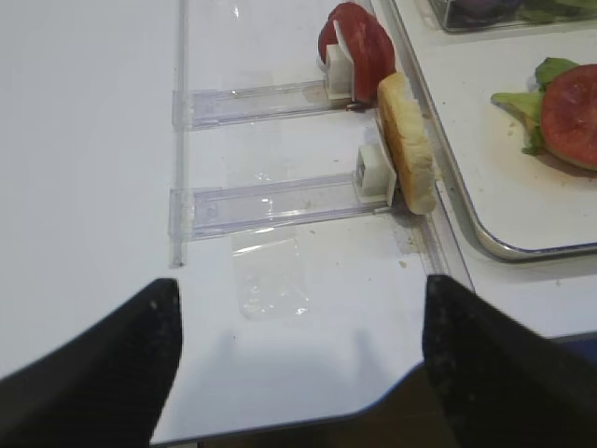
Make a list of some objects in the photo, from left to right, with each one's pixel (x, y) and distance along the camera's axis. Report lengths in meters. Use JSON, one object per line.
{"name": "clear plastic rail", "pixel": [201, 109], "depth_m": 0.382}
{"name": "clear plastic rail", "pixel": [217, 212], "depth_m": 0.326}
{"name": "white plastic pusher", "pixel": [338, 69], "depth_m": 0.349}
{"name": "red tomato slice", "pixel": [371, 49], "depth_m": 0.336}
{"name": "bread slice", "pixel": [402, 119], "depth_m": 0.253}
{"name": "green lettuce leaf", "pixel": [527, 105], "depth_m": 0.350}
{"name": "green lettuce leaf", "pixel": [534, 147], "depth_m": 0.342}
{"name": "green lettuce leaf", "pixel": [550, 68], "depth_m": 0.356}
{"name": "red tomato slice", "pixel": [569, 105], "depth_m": 0.323}

